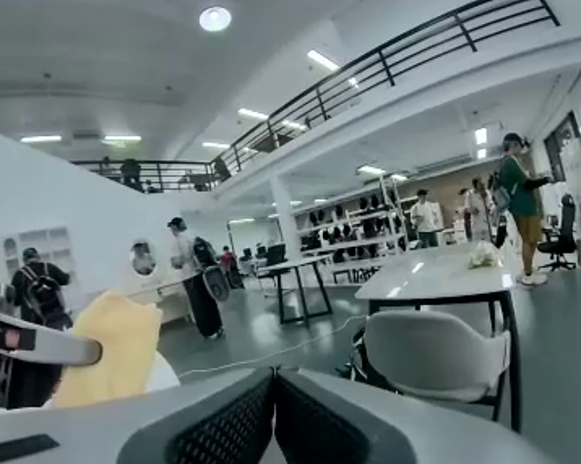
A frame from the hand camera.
From the lens, pixel column 140, row 274 is about 10.9ft away.
From where the picture was taken, pixel column 378, row 253 is about 13.9ft away.
Given the cloth near column 107, row 343 and pixel column 377, row 351, the farther one from the lens is pixel column 377, row 351.
Pixel column 273, row 310 appears at a camera distance of 11.3ft.
